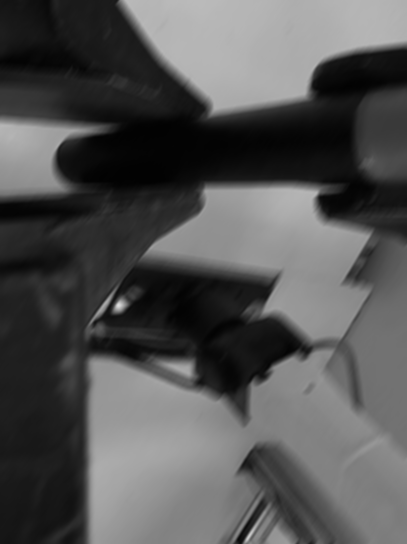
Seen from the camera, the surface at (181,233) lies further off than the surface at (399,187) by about 49.0 centimetres.
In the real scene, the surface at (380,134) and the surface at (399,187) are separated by 1.1 centimetres, point to point.
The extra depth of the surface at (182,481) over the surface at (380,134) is 76.2 centimetres.
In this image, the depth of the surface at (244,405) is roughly 54.7 centimetres.
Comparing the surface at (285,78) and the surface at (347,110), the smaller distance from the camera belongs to the surface at (347,110).
